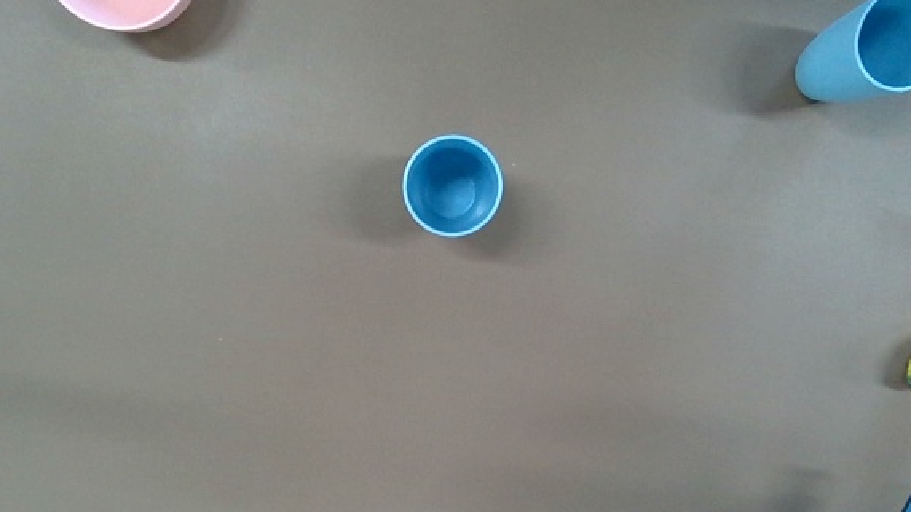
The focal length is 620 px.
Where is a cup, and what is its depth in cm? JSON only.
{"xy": [883, 48], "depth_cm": 52.6}
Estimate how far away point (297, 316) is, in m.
0.62
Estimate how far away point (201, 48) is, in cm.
56.7
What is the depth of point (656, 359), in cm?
62.5
